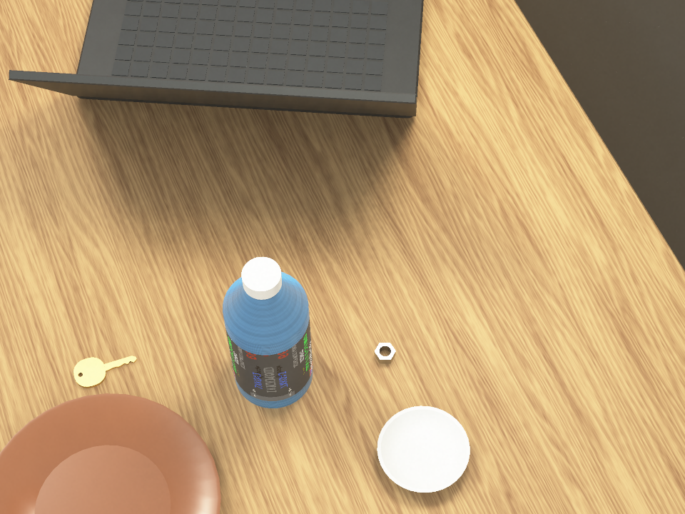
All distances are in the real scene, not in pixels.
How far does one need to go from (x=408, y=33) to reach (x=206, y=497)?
0.51 m

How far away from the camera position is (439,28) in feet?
4.44

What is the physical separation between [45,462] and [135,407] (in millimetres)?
86

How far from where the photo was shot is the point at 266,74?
131.0 cm

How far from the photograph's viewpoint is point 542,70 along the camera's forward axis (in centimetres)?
132.4

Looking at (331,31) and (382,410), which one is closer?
(382,410)

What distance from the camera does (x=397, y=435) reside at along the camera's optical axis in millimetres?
1126

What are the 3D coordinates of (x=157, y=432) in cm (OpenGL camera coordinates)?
(-15.5, -14.6, -112.3)

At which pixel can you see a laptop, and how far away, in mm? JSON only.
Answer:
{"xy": [250, 55], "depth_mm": 1322}

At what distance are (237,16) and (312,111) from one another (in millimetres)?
135

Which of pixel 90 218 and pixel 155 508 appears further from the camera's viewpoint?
pixel 90 218

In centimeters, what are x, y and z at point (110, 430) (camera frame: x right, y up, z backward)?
(-19.4, -14.6, -112.7)

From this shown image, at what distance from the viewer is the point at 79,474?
1.11 m

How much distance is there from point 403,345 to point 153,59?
0.39 meters

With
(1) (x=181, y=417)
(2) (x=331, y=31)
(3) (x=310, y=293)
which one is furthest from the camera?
(2) (x=331, y=31)

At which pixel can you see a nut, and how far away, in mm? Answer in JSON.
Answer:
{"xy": [384, 348], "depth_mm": 1168}

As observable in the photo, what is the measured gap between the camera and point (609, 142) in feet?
5.19

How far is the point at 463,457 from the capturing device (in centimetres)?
110.7

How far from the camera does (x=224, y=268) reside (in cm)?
121.5
